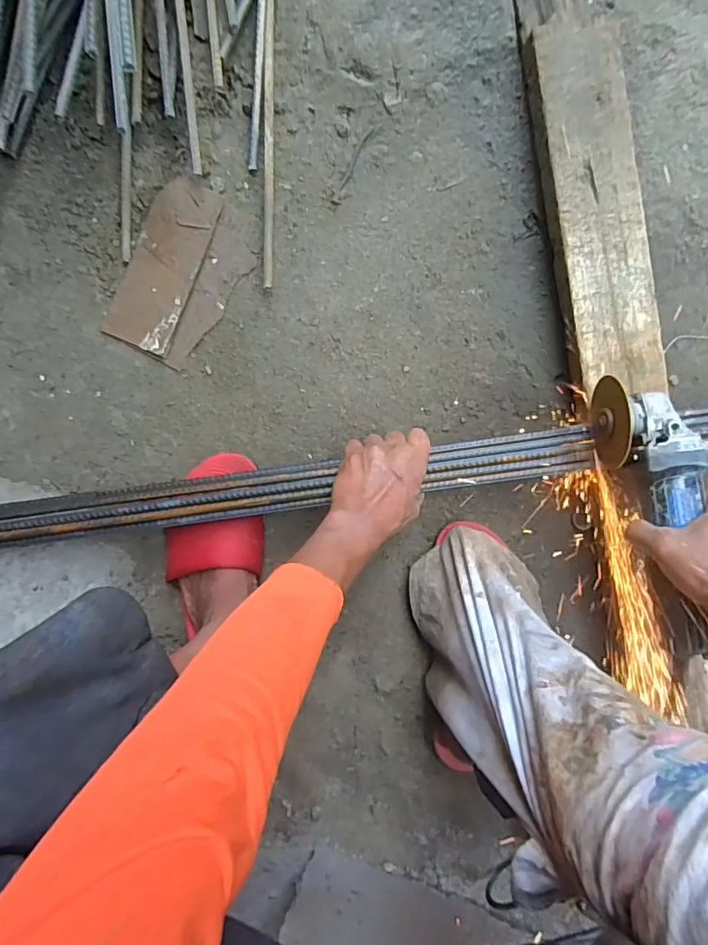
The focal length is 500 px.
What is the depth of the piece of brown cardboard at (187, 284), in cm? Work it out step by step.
Edges: (224, 196), (142, 352)
Actual size ≈ 20.4 cm
Size in pixels = √((224 − 142)² + (352 − 196)²) = 176 px
Distance from the camera = focal length × actual size ÷ size in pixels = 500 × 20.4 ÷ 176 = 58.0 cm
